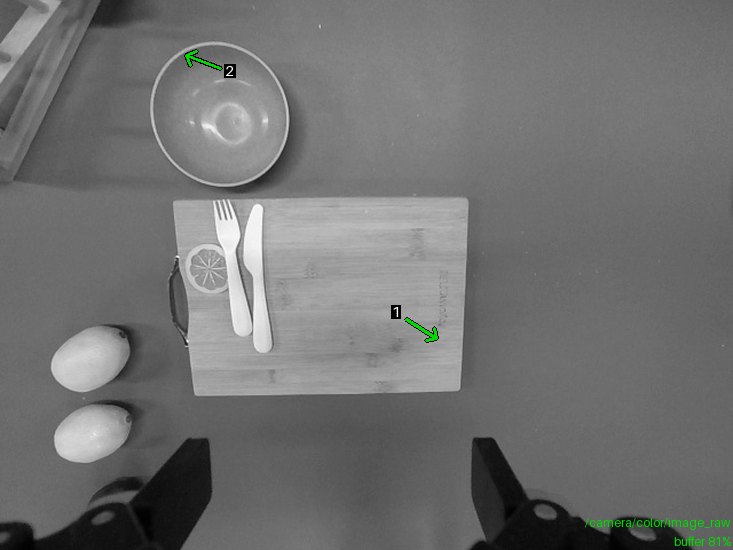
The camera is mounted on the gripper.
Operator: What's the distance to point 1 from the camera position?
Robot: around 53.2 centimeters
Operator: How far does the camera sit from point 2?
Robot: around 42.1 centimeters
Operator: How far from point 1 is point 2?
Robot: around 39.8 centimeters
